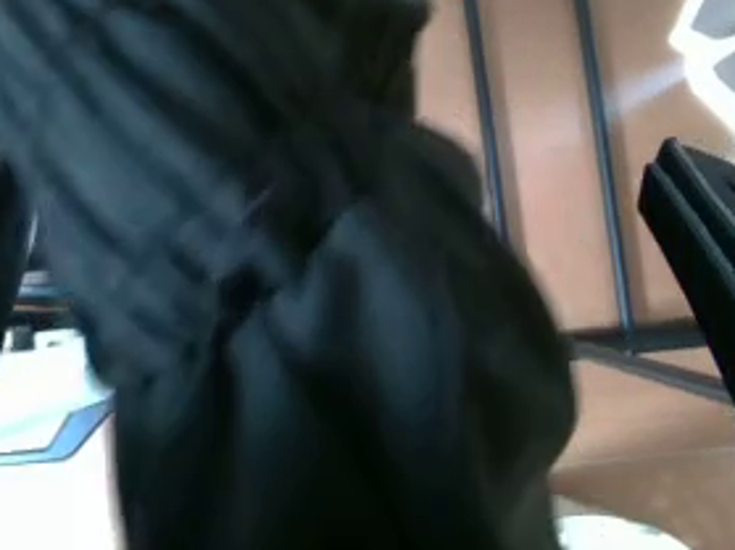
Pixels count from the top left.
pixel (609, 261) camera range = 130.0 cm
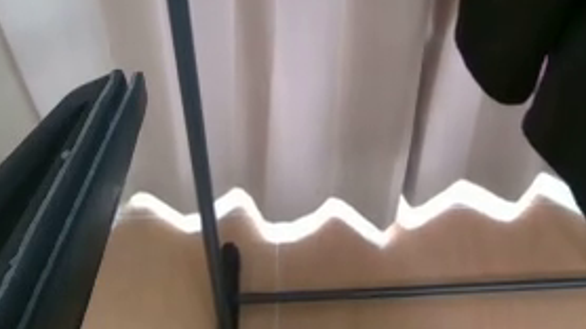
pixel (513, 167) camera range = 135.3 cm
